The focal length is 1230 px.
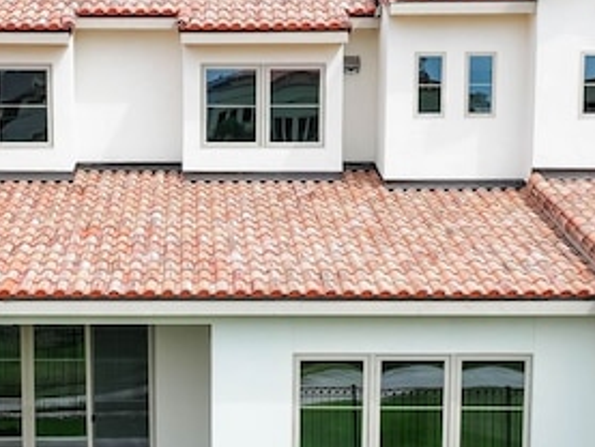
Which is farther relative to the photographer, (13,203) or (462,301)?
(13,203)

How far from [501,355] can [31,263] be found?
5.78 metres

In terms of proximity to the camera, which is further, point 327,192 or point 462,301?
point 327,192

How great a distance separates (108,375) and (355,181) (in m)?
4.58

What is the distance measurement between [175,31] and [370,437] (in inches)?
279

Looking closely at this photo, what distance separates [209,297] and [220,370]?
3.13ft

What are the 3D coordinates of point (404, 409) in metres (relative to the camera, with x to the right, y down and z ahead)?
(1.29, 2.23, 14.83)

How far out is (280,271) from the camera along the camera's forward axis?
14.8m

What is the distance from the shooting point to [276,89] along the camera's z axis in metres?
18.4

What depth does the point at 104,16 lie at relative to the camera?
18.2m

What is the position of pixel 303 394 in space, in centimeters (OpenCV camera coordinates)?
(8, 204, 1471)

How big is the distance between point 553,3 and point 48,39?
23.1 ft

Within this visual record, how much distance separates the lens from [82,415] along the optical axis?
57.1ft

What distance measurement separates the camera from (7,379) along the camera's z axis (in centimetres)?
1728

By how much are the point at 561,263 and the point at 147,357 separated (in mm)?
5931

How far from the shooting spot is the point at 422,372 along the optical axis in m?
14.8

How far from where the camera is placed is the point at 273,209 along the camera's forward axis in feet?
55.8

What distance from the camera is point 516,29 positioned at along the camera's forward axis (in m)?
18.0

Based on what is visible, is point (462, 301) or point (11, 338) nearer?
point (462, 301)

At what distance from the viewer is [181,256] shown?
15.2 metres

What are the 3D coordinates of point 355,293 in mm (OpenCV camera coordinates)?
(664, 808, 14292)
